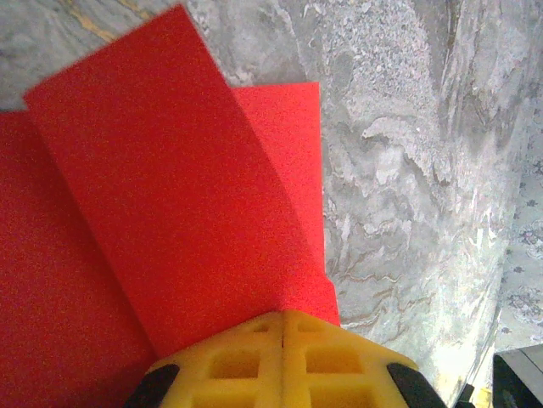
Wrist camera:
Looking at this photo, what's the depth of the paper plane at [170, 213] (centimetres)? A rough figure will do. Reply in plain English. Roughly 6 cm from the viewpoint.
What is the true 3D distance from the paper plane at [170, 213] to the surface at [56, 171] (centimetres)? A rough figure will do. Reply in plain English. Looks like 2 cm.
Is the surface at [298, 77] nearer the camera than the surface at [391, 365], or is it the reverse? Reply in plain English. The surface at [391, 365], I think.
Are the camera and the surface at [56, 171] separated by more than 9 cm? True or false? False.
